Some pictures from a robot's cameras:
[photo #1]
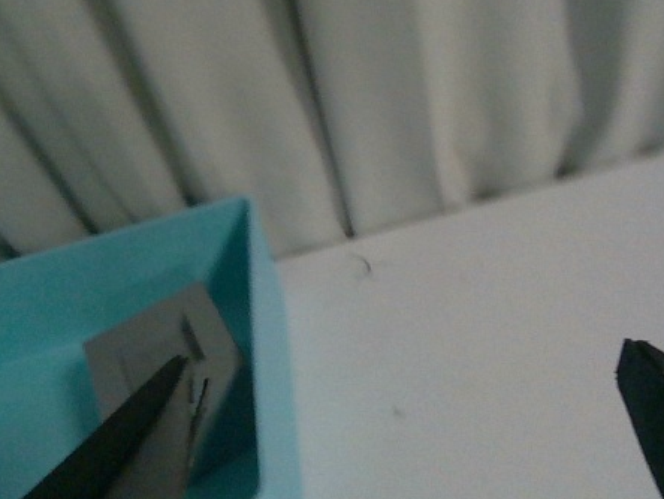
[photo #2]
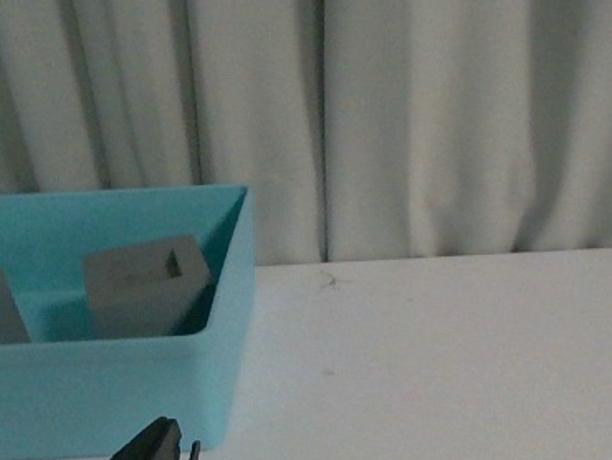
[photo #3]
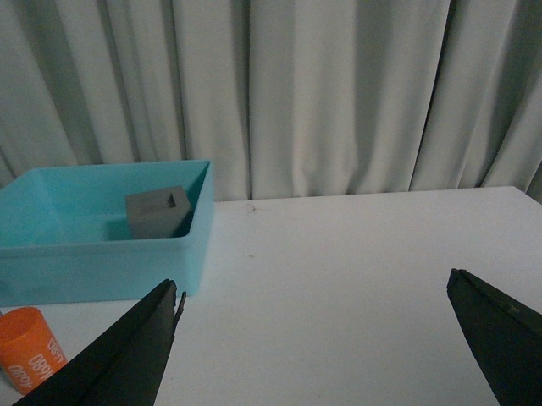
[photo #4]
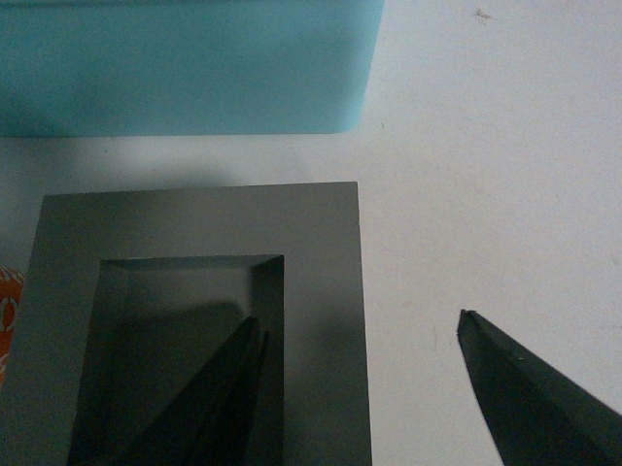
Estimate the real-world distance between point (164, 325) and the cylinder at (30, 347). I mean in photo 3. 0.32 metres
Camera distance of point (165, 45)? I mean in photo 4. 0.14 metres
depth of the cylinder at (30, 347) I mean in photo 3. 0.32 metres
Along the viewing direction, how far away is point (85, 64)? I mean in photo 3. 0.50 metres
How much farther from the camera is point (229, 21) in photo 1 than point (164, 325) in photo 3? 0.28 metres
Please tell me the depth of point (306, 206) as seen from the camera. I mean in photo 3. 0.65 metres
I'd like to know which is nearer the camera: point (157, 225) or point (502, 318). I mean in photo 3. Point (502, 318)
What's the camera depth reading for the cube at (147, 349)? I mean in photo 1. 0.39 metres
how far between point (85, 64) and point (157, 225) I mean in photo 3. 0.27 metres
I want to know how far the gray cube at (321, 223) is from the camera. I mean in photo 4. 0.10 metres
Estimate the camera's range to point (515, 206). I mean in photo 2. 0.66 metres
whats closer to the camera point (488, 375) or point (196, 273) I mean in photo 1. Point (488, 375)
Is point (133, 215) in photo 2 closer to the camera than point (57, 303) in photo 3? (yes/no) No
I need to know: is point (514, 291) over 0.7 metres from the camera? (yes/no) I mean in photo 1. No
